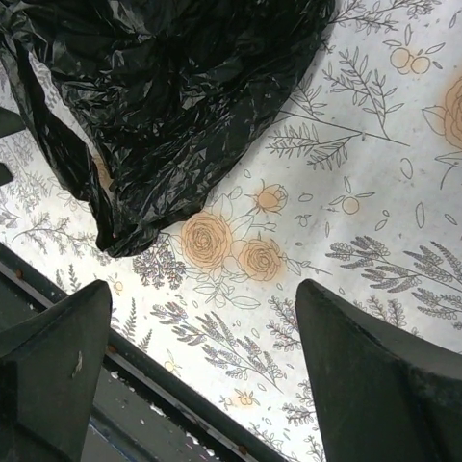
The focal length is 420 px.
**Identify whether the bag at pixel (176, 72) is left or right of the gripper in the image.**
left

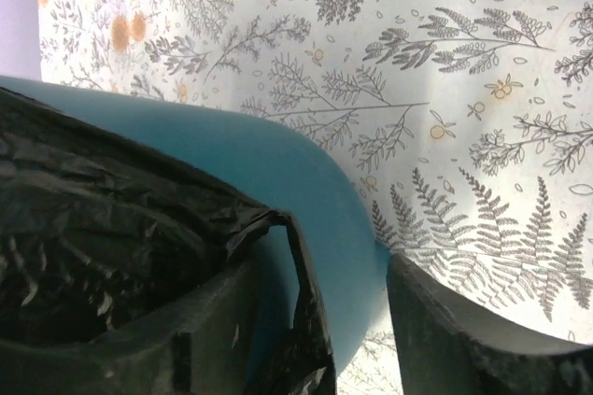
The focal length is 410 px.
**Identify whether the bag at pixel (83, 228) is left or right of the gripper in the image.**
left

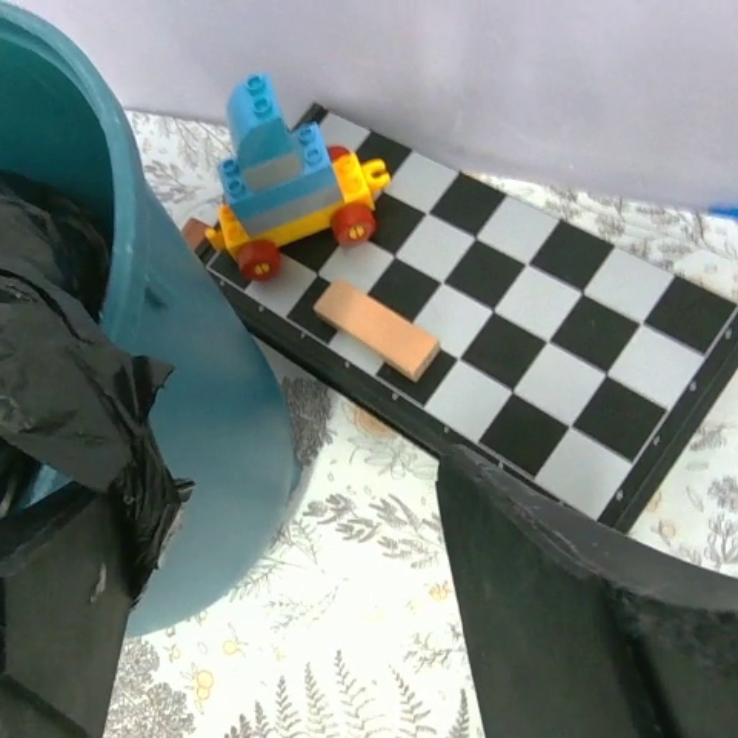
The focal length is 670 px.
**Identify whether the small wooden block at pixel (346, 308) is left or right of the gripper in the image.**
right

